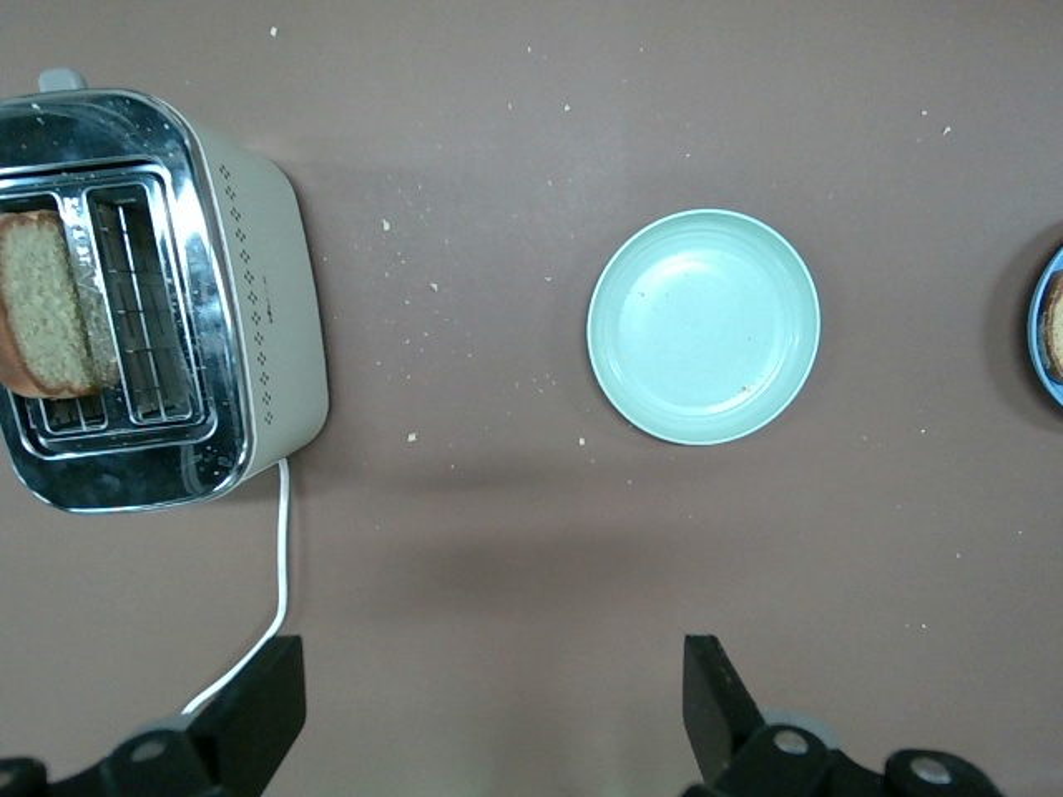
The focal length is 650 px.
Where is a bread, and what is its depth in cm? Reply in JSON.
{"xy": [50, 361], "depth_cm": 35.6}
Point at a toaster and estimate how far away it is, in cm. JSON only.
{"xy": [186, 239], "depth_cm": 37.1}
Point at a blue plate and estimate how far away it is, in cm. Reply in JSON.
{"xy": [703, 322], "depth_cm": 55.8}
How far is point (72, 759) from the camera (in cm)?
61.8
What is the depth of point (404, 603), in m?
0.598
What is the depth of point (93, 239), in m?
0.374
